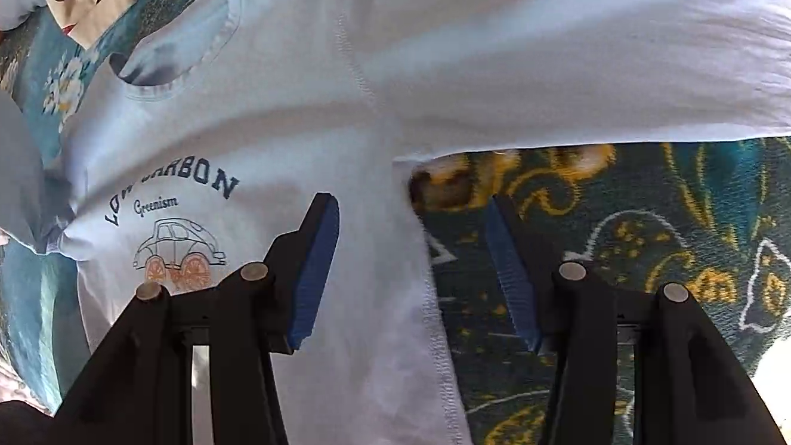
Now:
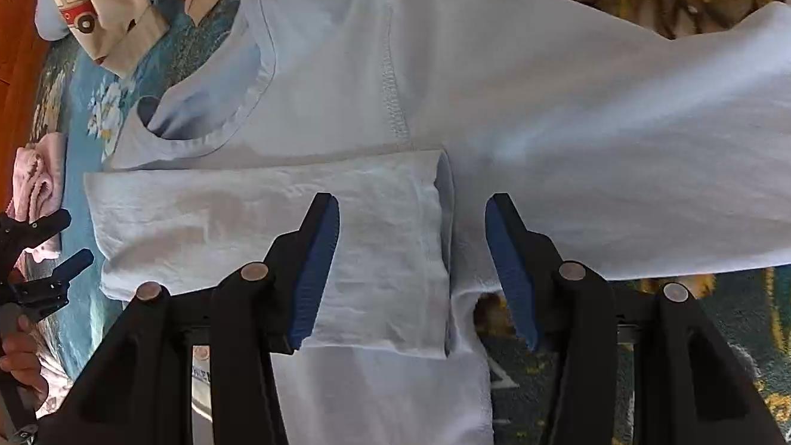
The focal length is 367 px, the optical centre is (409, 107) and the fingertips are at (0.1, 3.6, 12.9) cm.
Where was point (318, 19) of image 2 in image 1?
out of view
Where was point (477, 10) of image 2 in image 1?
out of view
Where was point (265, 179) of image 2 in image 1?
[228, 117]
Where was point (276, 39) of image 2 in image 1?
out of view
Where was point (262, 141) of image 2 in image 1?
[227, 74]
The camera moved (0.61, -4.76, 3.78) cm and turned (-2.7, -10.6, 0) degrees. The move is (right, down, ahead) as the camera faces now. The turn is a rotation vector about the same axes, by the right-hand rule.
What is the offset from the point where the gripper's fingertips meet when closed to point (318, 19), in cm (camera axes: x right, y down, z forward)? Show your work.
In image 1: out of view, so can't triangulate
Depth ≈ 18.2 cm
Right of the camera ≈ -4.7 cm
Down from the camera ≈ -4.6 cm
Offset = (right, down, depth) - fingertips = (-4.7, -4.6, 18.2) - (0.1, 3.6, 12.9) = (-4.8, -8.2, 5.3) cm
If I closed now, would that point be between the fingertips? no
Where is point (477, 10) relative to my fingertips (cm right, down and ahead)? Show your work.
In image 1: out of view, so can't triangulate
Depth ≈ 15.1 cm
Right of the camera ≈ 2.9 cm
Down from the camera ≈ -4.2 cm
Offset = (right, down, depth) - fingertips = (2.9, -4.2, 15.1) - (0.1, 3.6, 12.9) = (2.8, -7.8, 2.2) cm
If I closed now, would that point be between the fingertips? no
